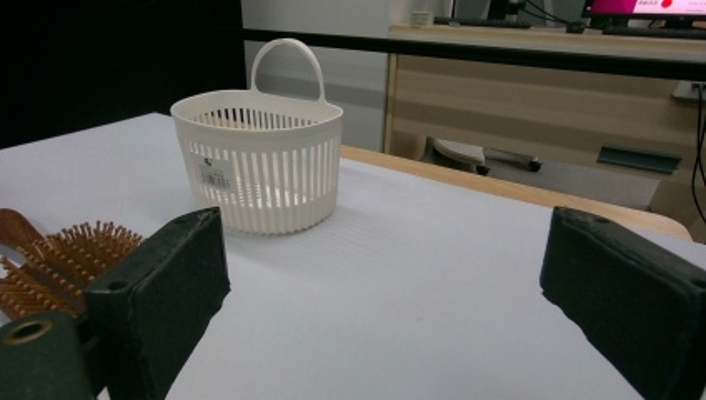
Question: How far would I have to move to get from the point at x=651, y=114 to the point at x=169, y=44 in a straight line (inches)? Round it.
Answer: Close to 68 inches.

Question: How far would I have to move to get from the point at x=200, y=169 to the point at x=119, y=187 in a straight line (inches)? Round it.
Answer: Close to 6 inches.

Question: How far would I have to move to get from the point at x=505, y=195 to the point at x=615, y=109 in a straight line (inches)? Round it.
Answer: Close to 39 inches.

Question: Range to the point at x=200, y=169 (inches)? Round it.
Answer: 12 inches, roughly.

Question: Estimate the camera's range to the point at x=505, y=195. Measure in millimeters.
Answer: I'd estimate 455 millimeters.

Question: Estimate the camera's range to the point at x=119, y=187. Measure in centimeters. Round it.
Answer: It's 40 centimeters away.

